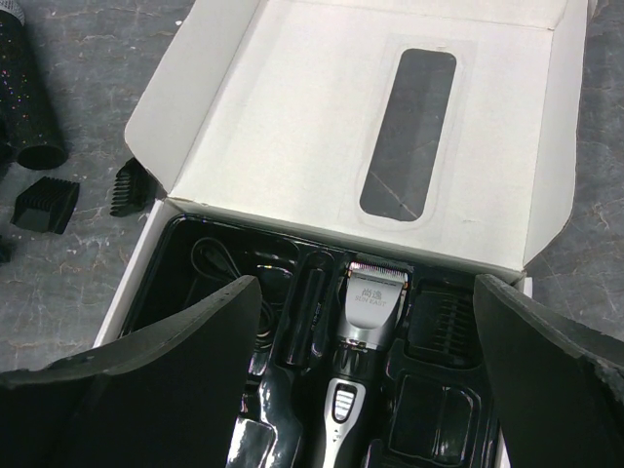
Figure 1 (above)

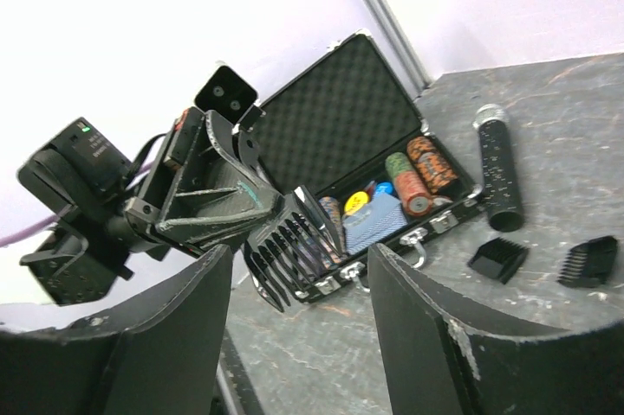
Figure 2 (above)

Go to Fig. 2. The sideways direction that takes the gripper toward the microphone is right.
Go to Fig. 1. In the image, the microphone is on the left.
